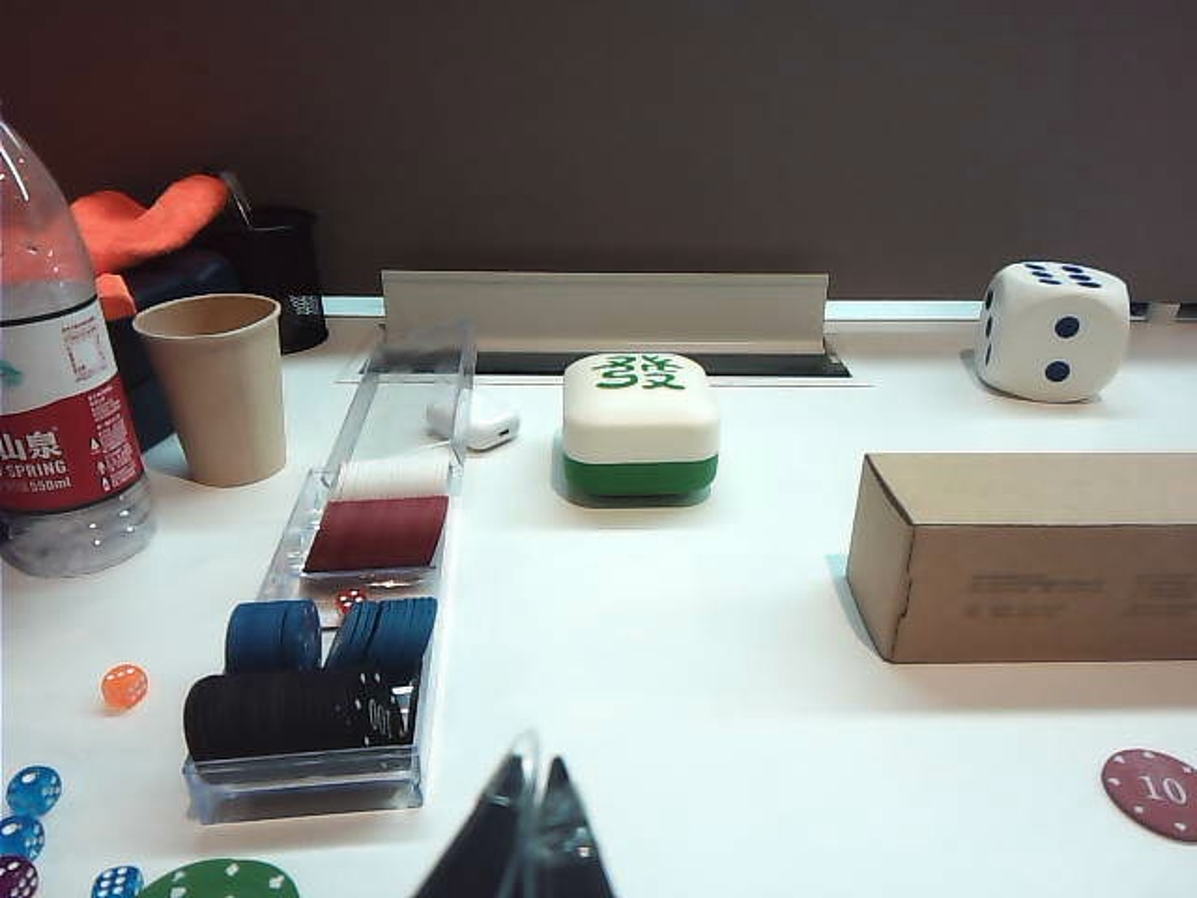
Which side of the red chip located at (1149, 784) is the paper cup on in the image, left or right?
Left.

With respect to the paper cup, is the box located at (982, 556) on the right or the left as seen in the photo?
Right.

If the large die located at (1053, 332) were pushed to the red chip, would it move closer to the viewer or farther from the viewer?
Closer.

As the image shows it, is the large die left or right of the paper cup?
Right.

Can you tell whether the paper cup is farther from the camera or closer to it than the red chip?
Farther.

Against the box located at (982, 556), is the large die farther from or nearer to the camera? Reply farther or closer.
Farther.

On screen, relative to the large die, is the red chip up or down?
Down.

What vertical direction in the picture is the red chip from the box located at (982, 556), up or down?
Down.

